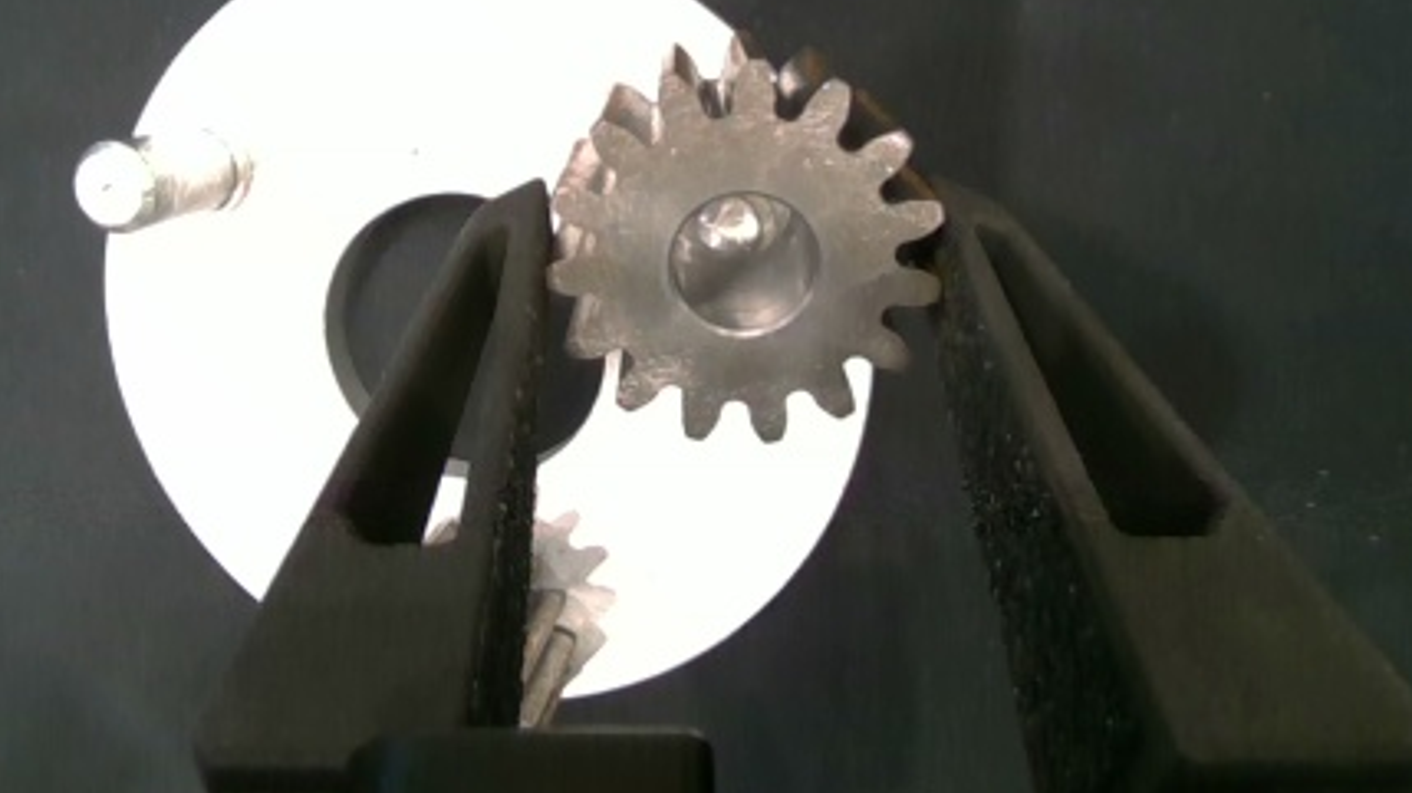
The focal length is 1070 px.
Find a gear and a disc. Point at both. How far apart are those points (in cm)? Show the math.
Gear: at (732, 274), depth ≈ 11.3 cm
Disc: at (403, 70), depth ≈ 17.8 cm
Offset across the image ≈ 5.9 cm
Depth offset = 17.8 − 11.3 = 6.5 cm
Distance = √(offset across the image² + depth offset²) = √(5.9² + 6.5²) = 8.8 cm
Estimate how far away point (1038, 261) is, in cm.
10.2
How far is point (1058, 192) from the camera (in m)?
0.167
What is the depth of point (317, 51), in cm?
18.0
